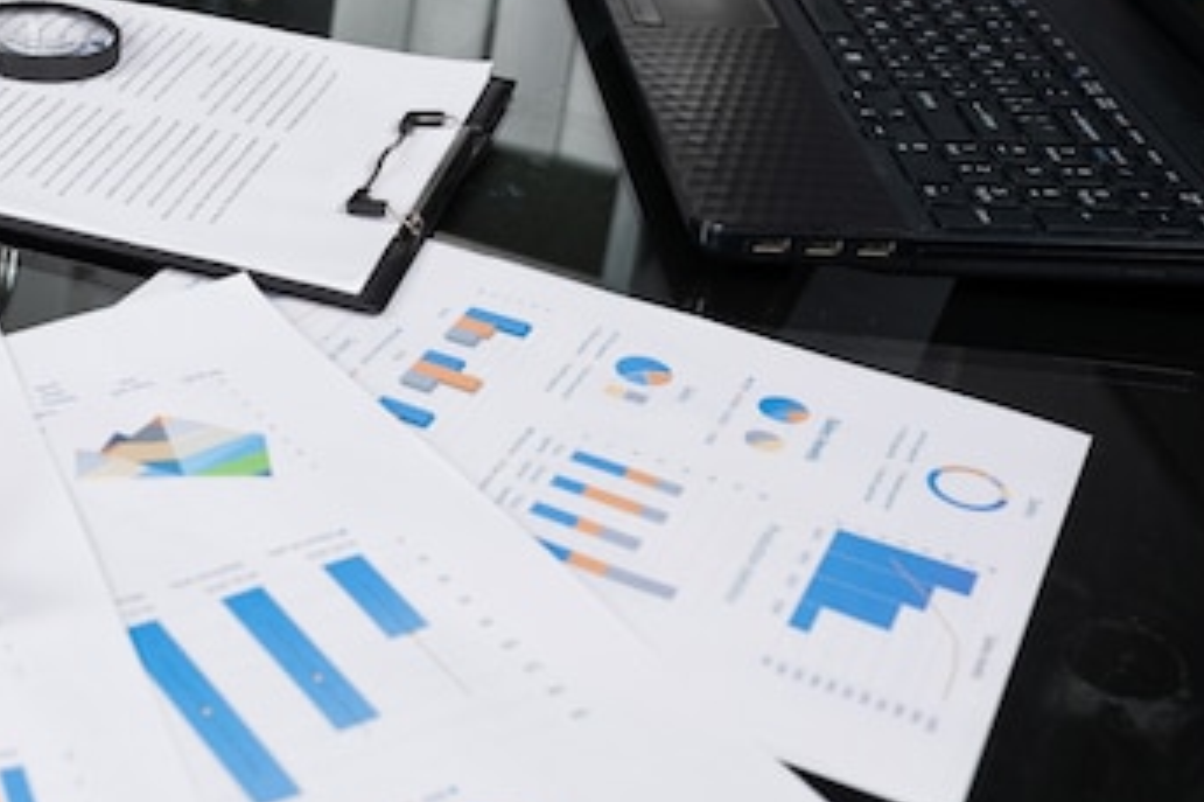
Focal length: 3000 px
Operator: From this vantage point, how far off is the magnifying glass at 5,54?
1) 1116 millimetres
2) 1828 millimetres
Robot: 1
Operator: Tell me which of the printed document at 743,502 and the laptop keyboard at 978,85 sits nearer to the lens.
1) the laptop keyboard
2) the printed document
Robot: 2
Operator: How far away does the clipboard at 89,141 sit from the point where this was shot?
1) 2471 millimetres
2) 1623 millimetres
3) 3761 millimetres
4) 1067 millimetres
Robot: 4
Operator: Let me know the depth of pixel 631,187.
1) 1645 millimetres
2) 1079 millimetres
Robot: 2
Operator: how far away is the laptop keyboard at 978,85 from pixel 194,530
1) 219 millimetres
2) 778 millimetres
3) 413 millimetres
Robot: 3
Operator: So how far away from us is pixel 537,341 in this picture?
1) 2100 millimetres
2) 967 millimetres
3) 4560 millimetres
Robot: 2
